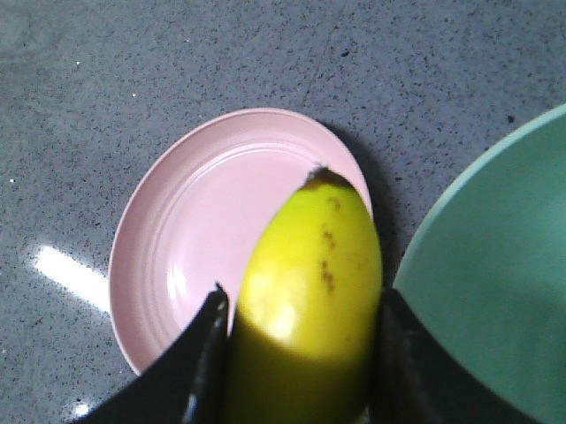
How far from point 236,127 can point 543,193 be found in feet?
0.672

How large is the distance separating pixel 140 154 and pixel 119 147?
29mm

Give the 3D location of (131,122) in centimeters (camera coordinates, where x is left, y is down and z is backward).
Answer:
(14.5, -7.5, -40.7)

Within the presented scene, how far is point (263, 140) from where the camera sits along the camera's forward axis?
31.2 centimetres

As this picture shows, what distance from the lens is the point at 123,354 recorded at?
283 millimetres

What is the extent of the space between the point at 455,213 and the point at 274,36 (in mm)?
261

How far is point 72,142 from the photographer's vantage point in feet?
1.427

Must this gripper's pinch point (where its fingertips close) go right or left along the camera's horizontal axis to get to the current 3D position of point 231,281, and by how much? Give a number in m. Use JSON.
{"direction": "left", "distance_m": 0.038}

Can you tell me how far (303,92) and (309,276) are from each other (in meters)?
0.257

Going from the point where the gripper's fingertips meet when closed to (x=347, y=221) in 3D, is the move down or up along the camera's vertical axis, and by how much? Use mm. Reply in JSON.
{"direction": "up", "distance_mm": 28}

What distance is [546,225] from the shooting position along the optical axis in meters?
0.188

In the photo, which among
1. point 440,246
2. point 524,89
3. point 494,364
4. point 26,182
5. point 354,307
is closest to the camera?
point 354,307

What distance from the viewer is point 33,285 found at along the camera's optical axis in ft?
1.243

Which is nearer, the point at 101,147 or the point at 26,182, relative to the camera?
the point at 101,147

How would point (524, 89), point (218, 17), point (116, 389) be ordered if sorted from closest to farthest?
1. point (524, 89)
2. point (116, 389)
3. point (218, 17)

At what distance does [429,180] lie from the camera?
0.848 feet

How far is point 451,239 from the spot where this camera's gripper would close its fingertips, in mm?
81

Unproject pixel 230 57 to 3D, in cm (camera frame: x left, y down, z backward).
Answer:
(4.9, -12.7, -38.1)

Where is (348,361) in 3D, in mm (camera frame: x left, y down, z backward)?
(-11, 29, -79)

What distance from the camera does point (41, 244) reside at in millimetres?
396

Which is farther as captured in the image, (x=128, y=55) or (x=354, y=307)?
(x=128, y=55)

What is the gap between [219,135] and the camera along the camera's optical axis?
324 mm

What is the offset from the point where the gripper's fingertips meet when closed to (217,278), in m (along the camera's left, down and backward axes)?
(0.048, 0.020, -0.178)

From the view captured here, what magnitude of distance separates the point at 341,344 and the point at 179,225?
25.7 centimetres

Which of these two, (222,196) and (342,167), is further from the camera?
(222,196)

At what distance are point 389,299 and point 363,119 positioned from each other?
0.214 meters

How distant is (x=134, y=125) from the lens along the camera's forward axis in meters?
0.402
